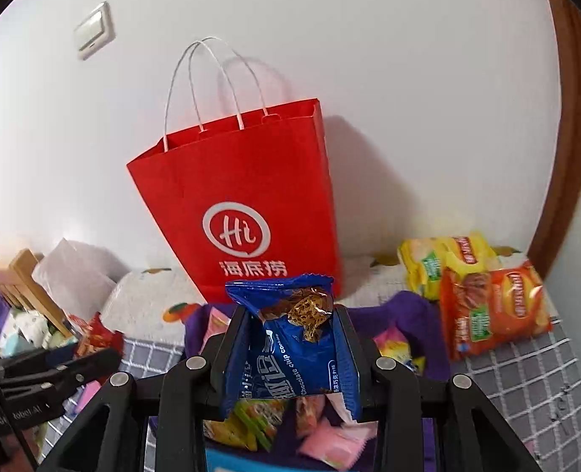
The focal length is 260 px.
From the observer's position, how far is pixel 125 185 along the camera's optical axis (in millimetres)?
418

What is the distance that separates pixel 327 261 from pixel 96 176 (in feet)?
1.55

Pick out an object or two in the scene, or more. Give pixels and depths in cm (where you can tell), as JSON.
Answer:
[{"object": "orange chip bag", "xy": [493, 311], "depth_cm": 24.6}, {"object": "yellow chip bag", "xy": [442, 264], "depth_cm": 32.8}, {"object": "blue cookie pack", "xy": [294, 340], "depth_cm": 10.8}, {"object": "wall switch", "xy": [94, 30]}]

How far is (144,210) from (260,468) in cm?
46.9

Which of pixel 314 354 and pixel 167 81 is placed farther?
pixel 167 81

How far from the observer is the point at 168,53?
275 mm

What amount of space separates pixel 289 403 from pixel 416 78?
446 millimetres

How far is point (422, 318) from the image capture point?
0.935ft

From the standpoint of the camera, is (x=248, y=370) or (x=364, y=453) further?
(x=364, y=453)

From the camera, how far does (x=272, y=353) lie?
0.11m

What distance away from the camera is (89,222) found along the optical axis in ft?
1.59

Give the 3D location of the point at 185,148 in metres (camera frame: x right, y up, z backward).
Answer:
(-0.108, 0.091, -0.244)

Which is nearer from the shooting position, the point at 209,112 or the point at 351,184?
the point at 209,112

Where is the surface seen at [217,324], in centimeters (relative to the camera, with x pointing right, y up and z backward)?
(-9.4, -11.2, -31.0)

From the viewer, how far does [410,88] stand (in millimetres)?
287

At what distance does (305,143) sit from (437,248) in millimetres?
258

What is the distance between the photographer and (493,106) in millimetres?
270

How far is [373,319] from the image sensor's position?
12.44 inches
